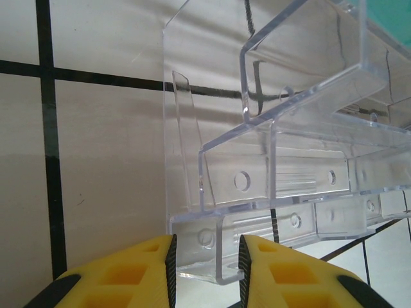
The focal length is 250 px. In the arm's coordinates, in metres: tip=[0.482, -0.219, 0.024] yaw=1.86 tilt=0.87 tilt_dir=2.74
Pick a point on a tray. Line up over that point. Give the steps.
Tray: pixel (224, 257)
Spot straight below the gripper: (189, 243)
Offset right in the image ≈ 0.017 m
Offset up in the image ≈ -0.008 m
Image right, in the arm's axes = (cos(yaw), sin(yaw)) = (cos(1.86), sin(1.86)) = (-0.285, 0.958)
Image up, in the arm's axes = (-sin(yaw), cos(yaw)) = (-0.958, -0.285)
Move = offset right * image right + offset up * image up = 0.017 * (-0.285, 0.958) + (-0.008) * (-0.958, -0.285) = (0.003, 0.019) m
Target = tip + move = (0.482, -0.219) + (0.003, 0.019) = (0.485, -0.200) m
Distance to move = sqrt(0.003^2 + 0.019^2) = 0.019 m
Lined up before the move (within 0.02 m)? 0.019 < 0.02, so yes
